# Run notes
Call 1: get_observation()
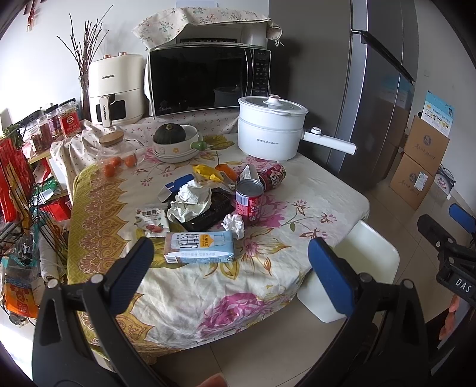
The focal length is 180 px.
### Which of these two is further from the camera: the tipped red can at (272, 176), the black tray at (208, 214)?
The tipped red can.

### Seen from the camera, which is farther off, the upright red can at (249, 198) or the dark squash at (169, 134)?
The dark squash.

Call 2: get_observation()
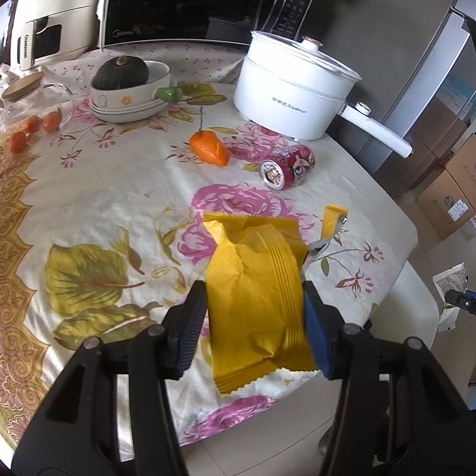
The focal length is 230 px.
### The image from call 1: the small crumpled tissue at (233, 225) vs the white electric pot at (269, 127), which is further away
The white electric pot.

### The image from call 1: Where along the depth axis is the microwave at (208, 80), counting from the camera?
Roughly 56 centimetres.

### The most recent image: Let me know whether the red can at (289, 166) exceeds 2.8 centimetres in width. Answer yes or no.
Yes.

